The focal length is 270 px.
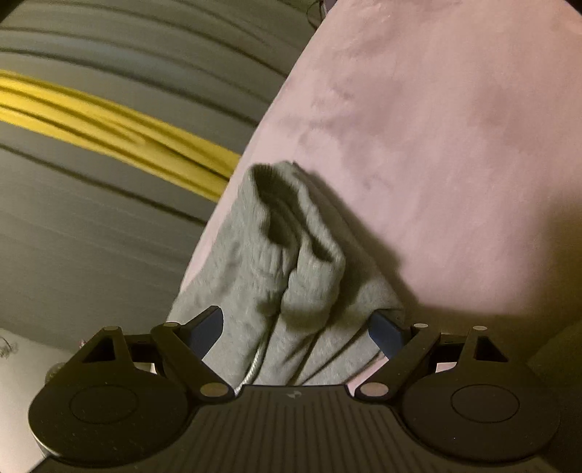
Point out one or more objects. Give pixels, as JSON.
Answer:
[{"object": "pink cover", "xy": [454, 145]}, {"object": "grey cloth", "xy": [225, 262]}, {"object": "ribbed leg cuffs", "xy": [291, 262]}]

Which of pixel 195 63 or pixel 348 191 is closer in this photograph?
pixel 348 191

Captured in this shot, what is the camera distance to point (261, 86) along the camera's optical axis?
1.12m

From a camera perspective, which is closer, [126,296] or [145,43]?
[145,43]

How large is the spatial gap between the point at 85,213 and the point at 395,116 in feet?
4.91

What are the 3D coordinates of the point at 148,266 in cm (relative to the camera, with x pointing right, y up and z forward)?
(-86.9, -11.5, 141.2)

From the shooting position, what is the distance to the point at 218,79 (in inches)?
40.84

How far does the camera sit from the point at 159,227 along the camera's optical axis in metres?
1.32

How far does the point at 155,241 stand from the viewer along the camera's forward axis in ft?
4.42

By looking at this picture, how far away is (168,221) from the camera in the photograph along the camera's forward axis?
1.32 meters

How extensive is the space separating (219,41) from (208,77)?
0.19 m

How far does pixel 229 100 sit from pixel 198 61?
251 millimetres

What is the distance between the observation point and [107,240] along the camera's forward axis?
1.23 meters

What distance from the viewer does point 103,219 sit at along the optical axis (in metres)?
1.17

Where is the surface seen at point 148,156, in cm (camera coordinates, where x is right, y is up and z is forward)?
(-69.8, 42.9, 109.0)

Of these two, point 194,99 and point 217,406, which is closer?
point 217,406

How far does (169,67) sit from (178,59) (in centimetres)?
5.5

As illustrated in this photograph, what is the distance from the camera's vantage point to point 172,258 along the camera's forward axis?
144.7 centimetres
